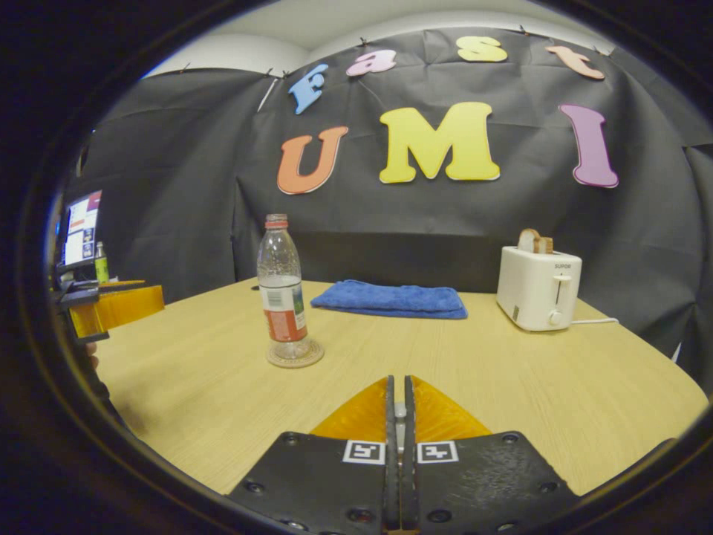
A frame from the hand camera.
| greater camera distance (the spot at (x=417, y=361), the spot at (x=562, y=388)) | The spot at (x=417, y=361). |
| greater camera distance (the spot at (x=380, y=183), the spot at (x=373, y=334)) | The spot at (x=380, y=183). |
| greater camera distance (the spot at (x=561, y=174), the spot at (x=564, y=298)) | The spot at (x=561, y=174). |
